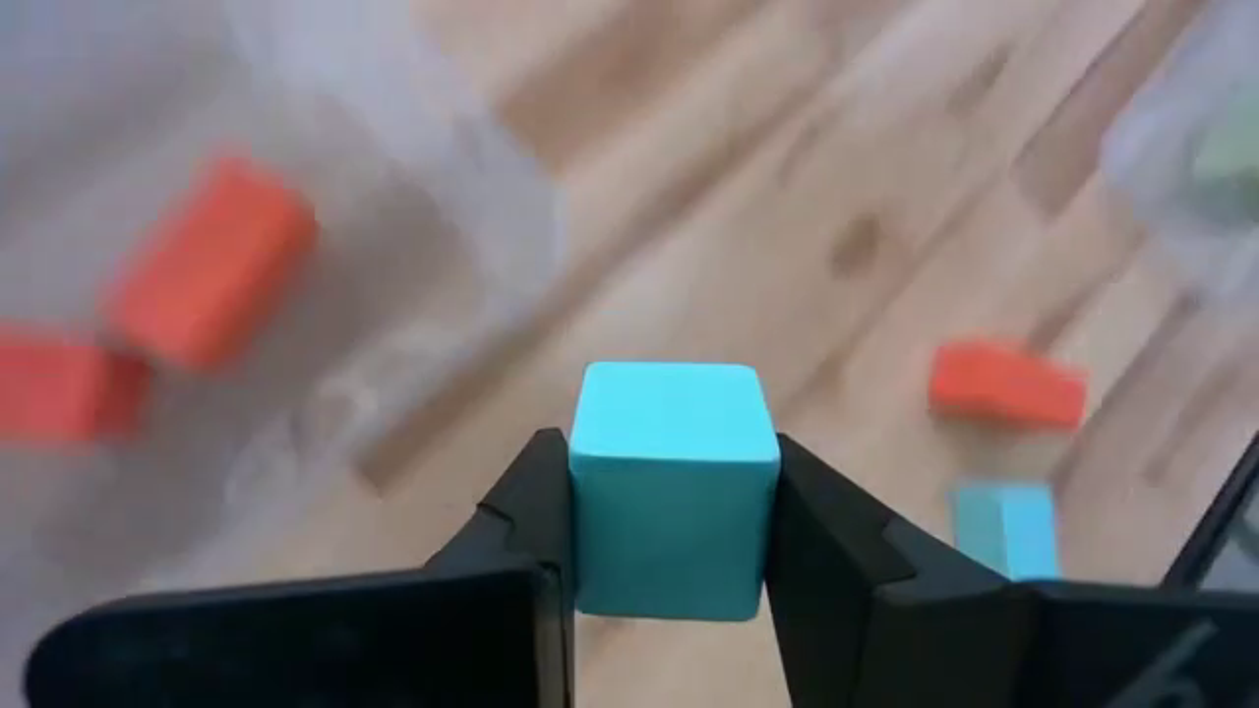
**To move the cyan cube at column 1004, row 512 onto the spot of the block at column 675, row 441 by the shortest path, which way does it go in the image, right or left?
A) right
B) left**
B

**If the wrist camera were rolled a half turn about its viewing axis before the shot, which side of the cyan cube at column 1004, row 512 would the block at column 675, row 441 appear on, left or right?
A) left
B) right**
B

**Suppose you list the objects from nearest to farthest relative to the camera. Is the block at column 675, row 441 listed earlier than the cyan cube at column 1004, row 512?
A) yes
B) no**
A

